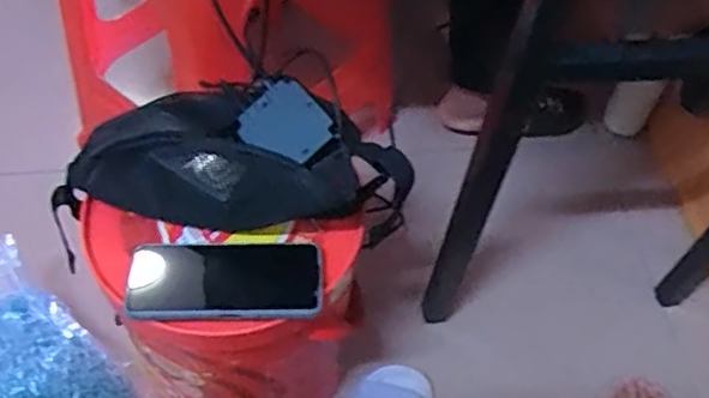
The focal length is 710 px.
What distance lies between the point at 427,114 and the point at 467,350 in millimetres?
382

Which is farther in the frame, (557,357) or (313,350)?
(557,357)

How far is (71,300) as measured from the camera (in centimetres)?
95.1

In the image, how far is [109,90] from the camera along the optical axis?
1.246 meters

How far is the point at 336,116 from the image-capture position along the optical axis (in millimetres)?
667

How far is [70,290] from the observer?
0.950m

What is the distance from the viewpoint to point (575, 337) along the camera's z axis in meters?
1.033

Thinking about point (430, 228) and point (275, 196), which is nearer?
point (275, 196)

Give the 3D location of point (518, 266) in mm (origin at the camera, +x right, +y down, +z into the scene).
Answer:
(246, 101, 1063)

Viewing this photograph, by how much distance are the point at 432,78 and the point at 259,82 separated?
1.484ft

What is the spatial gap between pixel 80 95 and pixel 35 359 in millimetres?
551

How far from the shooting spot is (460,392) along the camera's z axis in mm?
986

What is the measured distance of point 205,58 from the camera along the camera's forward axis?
116.4cm

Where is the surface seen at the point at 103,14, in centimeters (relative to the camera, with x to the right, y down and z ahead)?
(-37.2, -27.3, 105.4)

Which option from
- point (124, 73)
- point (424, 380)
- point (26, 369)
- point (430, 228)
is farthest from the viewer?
point (124, 73)

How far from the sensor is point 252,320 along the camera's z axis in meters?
0.604

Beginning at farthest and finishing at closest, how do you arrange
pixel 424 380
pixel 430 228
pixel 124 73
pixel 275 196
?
1. pixel 124 73
2. pixel 430 228
3. pixel 424 380
4. pixel 275 196

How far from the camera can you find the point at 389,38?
1.002 m

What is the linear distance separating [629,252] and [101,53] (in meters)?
0.883

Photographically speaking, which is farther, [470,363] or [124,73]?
[124,73]

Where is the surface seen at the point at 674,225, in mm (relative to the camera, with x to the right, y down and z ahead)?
(489, 41, 1084)

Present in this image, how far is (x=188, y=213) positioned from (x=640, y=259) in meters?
0.712

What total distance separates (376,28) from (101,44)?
45.5 cm
